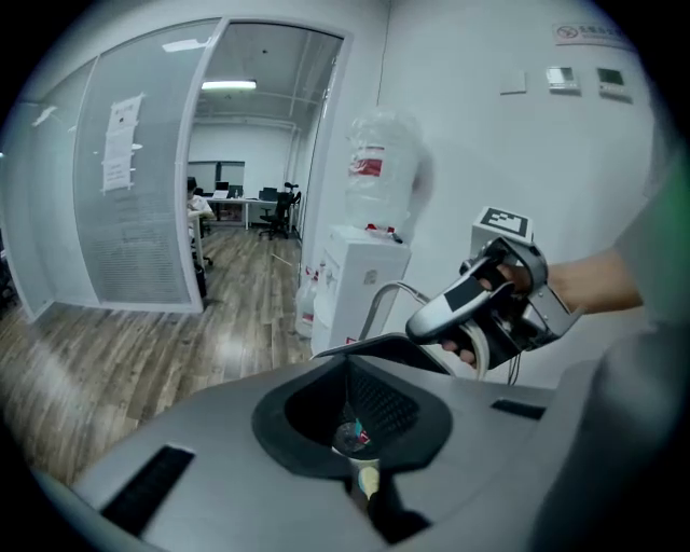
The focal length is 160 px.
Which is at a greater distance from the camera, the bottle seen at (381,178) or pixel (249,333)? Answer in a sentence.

Of the bottle seen at (381,178) and pixel (249,333), the one sitting further away is pixel (249,333).

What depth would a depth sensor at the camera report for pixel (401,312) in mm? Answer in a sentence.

Seen from the camera, pixel (401,312) lies at a depth of 693 mm.

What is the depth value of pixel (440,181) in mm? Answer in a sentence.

The camera sees pixel (440,181) at a depth of 485 mm.

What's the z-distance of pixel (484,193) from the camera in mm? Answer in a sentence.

Seen from the camera, pixel (484,193) lies at a depth of 353 mm.

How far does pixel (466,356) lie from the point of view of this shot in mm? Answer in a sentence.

The z-distance from the camera to pixel (466,356) is 126 mm.

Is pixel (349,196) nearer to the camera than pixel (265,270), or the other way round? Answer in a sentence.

Between pixel (265,270) and pixel (349,196), the one closer to the camera is pixel (349,196).

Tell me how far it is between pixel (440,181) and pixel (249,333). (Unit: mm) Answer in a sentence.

The vector from pixel (440,181) to pixel (249,333) has a length of 1454 mm.

